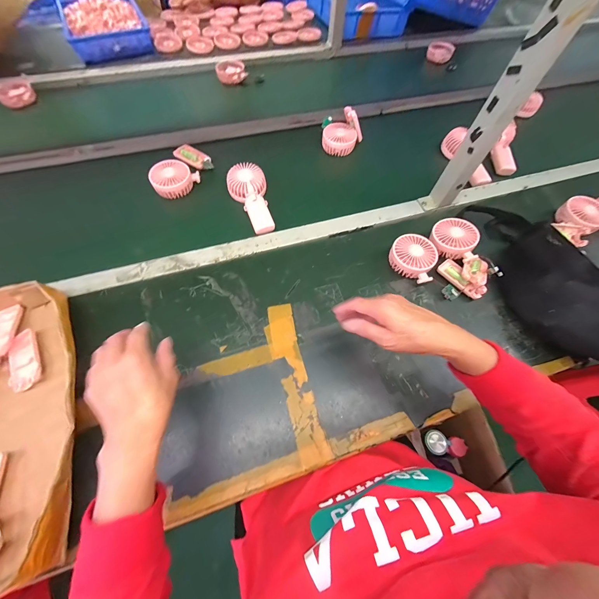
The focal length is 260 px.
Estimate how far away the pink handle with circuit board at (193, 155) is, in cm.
65.8
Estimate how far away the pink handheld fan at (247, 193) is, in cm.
59.9
